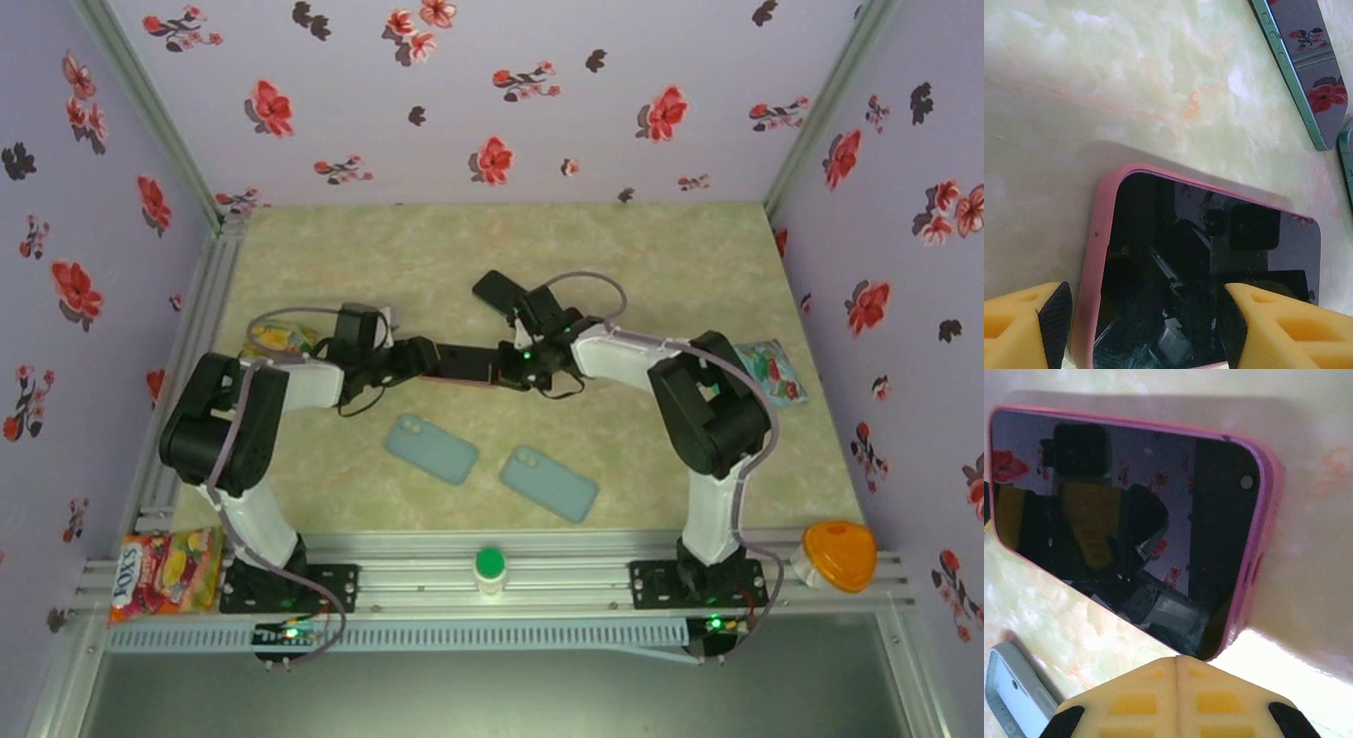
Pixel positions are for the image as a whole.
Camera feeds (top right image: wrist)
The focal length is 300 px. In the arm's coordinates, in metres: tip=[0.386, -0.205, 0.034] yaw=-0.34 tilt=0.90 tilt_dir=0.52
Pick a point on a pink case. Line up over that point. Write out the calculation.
Pink case: pixel (1097, 254)
Where the gripper would land: (1127, 274)
Gap right in the image ≈ -0.011 m
Gap up in the image ≈ 0.007 m
Image right, in the arm's axes = (cos(yaw), sin(yaw)) = (cos(-0.34), sin(-0.34)) = (0.943, -0.333)
Image up, in the arm's axes = (-sin(yaw), cos(yaw)) = (0.333, 0.943)
Move = gap right * image right + gap up * image up = -0.011 * (0.943, -0.333) + 0.007 * (0.333, 0.943) = (-0.008, 0.010) m
Goal = tip + move = (0.386, -0.205) + (-0.008, 0.010) = (0.378, -0.195) m
Distance to move = sqrt((-0.008)^2 + 0.010^2) = 0.013 m
Lined up before the move (within 0.02 m)? 0.013 < 0.02, so yes
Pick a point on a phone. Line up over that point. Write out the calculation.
Phone: pixel (1202, 261)
Where the gripper would land: (1127, 274)
Gap right in the image ≈ 0.037 m
Gap up in the image ≈ 0.001 m
Image right, in the arm's axes = (cos(yaw), sin(yaw)) = (cos(-0.34), sin(-0.34)) = (0.943, -0.333)
Image up, in the arm's axes = (-sin(yaw), cos(yaw)) = (0.333, 0.943)
Move = gap right * image right + gap up * image up = 0.037 * (0.943, -0.333) + 0.001 * (0.333, 0.943) = (0.035, -0.011) m
Goal = tip + move = (0.386, -0.205) + (0.035, -0.011) = (0.421, -0.216) m
Distance to move = sqrt(0.035^2 + (-0.011)^2) = 0.037 m
Lined up before the move (within 0.02 m)? 0.037 >= 0.02, so no
